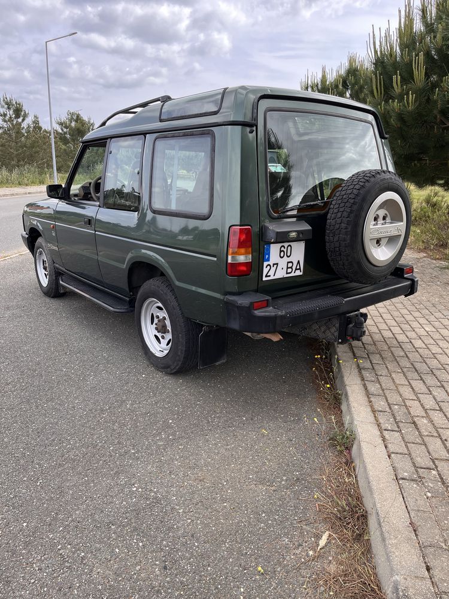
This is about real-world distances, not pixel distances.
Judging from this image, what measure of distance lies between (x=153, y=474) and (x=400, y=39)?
8.40m

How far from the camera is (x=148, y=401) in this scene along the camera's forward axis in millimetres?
3549

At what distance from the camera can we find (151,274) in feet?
13.6

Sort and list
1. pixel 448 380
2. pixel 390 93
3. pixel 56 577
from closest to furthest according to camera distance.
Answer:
pixel 56 577 < pixel 448 380 < pixel 390 93

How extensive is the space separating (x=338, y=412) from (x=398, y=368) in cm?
75

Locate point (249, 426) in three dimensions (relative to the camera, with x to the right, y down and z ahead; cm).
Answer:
(18, 88, 323)

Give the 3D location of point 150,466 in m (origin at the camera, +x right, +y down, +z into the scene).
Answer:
(-0.45, 1.01, 2.80)

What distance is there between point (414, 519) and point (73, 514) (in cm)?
169

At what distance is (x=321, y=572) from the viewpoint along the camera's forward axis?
6.77ft

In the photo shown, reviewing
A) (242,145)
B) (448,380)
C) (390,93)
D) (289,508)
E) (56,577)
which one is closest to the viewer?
(56,577)

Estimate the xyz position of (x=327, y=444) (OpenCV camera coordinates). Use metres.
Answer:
(0.67, 0.93, 3.00)

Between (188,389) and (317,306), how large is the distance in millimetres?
1269

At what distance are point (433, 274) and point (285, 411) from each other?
15.1 feet

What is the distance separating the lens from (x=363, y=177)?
3.14 metres

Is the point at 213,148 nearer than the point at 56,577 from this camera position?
No

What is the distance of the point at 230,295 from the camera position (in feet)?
10.1

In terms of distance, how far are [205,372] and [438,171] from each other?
6.85 metres

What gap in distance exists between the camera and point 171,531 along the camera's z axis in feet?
7.57

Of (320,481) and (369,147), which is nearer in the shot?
(320,481)

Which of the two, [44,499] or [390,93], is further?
[390,93]

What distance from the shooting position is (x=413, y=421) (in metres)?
2.99

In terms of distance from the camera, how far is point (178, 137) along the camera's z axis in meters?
3.43

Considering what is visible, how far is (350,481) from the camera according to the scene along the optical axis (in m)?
2.56
